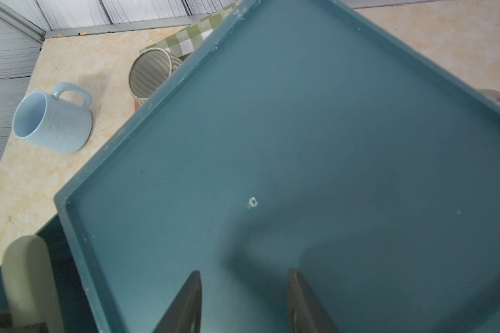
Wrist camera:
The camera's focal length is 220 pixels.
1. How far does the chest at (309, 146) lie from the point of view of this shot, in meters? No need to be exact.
approximately 0.11 m
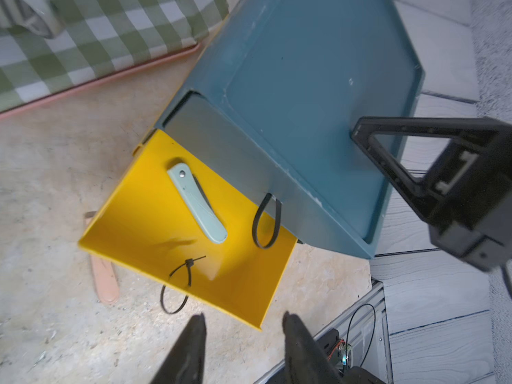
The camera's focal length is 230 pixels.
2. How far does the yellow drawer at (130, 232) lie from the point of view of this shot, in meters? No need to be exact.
approximately 0.22 m
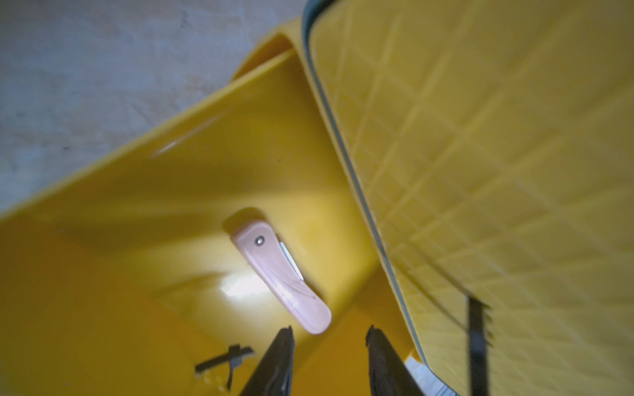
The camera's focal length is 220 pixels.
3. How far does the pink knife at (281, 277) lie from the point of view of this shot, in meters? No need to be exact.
approximately 0.14 m
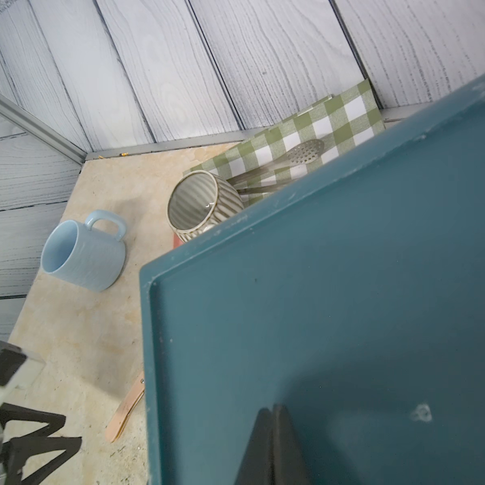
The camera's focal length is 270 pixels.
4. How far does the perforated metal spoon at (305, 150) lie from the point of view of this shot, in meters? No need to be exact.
approximately 0.40 m
